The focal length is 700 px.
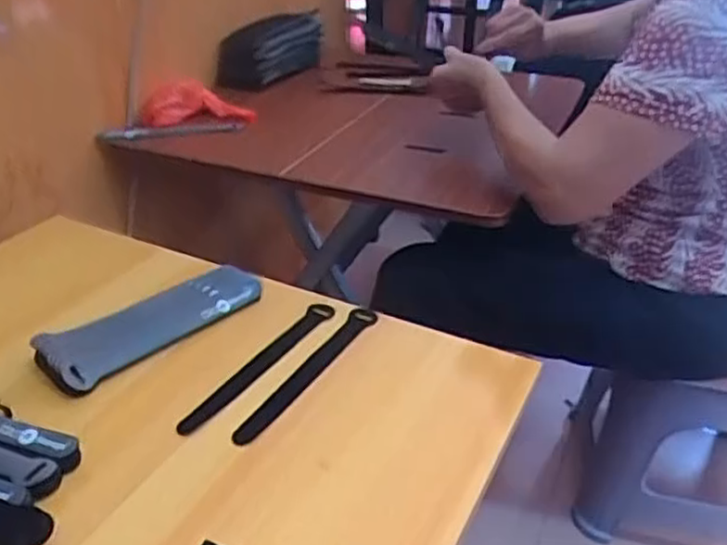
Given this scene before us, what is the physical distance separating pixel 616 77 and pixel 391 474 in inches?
17.76

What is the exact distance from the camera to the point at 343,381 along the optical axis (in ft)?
1.902

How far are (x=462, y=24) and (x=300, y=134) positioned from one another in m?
0.551

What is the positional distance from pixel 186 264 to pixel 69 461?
28.8cm

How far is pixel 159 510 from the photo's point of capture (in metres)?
0.467

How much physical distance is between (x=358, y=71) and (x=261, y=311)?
0.701m

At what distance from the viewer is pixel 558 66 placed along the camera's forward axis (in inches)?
45.71

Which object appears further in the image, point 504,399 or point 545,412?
point 545,412

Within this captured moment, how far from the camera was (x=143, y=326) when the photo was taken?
24.77 inches

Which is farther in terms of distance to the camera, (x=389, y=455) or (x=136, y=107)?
(x=136, y=107)

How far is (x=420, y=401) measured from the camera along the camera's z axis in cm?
57.8

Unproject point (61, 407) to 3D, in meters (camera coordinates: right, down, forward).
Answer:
(-0.238, 0.107, 0.550)

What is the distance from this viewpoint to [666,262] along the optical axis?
0.788 metres

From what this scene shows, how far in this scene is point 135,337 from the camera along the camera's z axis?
2.017 feet

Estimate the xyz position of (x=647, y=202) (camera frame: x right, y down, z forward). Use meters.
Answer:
(0.327, -0.081, 0.803)

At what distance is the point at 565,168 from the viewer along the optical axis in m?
0.707

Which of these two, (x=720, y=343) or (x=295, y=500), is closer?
(x=295, y=500)

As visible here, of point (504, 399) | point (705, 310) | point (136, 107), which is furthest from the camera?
point (136, 107)

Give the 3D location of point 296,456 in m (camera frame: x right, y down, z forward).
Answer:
(-0.049, 0.134, 0.506)

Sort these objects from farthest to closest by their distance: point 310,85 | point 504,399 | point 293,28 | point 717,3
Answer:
point 293,28, point 310,85, point 717,3, point 504,399

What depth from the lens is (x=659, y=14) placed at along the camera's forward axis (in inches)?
26.45

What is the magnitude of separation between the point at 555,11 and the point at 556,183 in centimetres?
165.4

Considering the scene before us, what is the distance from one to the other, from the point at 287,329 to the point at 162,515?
0.215 m
